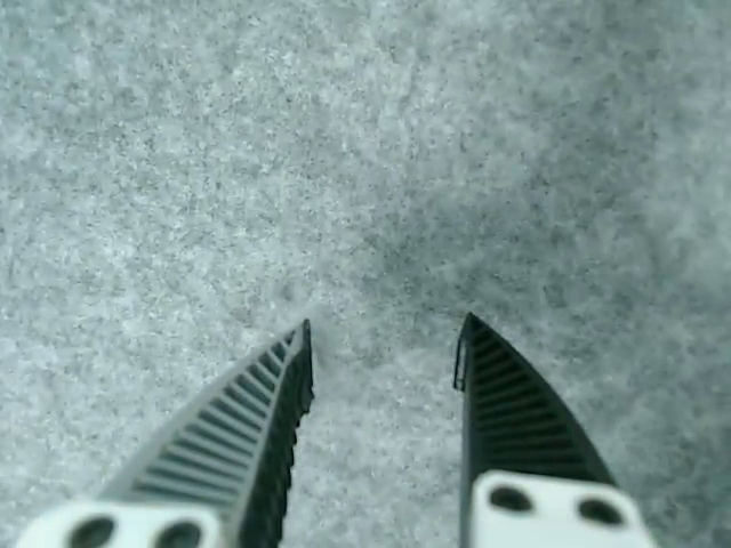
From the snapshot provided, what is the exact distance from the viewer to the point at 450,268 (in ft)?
0.522

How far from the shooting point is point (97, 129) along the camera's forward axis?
0.155 m

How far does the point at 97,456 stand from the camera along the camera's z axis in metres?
0.174

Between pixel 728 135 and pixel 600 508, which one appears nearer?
pixel 600 508

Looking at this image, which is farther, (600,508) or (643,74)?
(643,74)

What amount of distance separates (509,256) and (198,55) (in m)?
0.109

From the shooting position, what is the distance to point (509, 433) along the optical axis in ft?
0.308

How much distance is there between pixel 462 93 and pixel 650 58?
5.3 centimetres

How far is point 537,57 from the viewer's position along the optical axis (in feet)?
0.476

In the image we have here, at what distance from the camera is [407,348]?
16.4cm

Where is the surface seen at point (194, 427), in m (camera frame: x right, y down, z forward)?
(-0.030, 0.027, 0.093)

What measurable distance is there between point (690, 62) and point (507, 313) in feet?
0.287

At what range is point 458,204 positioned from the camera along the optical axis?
154mm

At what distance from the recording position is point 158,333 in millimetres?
166

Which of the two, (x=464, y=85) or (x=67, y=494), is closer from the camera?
(x=464, y=85)

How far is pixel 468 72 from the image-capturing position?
0.478 feet

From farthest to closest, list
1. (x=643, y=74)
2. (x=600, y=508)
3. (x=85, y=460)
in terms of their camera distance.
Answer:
(x=85, y=460) > (x=643, y=74) > (x=600, y=508)

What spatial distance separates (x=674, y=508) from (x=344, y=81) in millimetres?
173

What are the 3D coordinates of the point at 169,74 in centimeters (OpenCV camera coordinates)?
(-5.6, -5.9, 15.1)

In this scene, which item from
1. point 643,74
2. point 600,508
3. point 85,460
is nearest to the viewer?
point 600,508

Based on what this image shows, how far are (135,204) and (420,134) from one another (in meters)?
0.089

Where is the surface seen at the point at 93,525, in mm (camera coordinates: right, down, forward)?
(-37, 34, 71)

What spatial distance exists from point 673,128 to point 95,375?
0.193 metres
